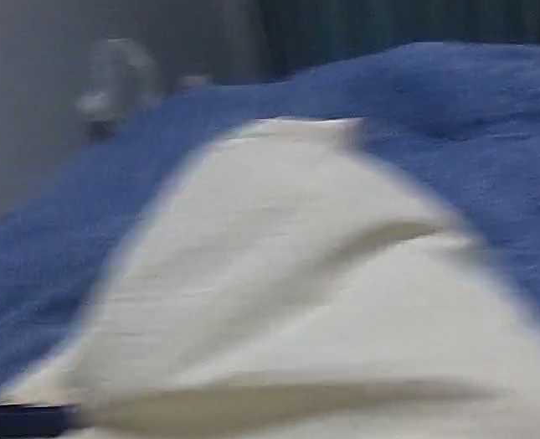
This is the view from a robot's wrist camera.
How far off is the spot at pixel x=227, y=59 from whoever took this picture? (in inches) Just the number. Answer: 100.1
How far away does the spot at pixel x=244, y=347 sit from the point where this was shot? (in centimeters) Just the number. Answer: 22.5
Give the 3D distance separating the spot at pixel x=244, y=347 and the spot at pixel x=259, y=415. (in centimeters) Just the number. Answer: 3.4
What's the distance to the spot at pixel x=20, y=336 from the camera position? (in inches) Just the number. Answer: 17.1
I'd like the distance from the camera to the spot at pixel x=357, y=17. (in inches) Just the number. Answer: 83.9
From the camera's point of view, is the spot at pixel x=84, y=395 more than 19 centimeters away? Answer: Yes
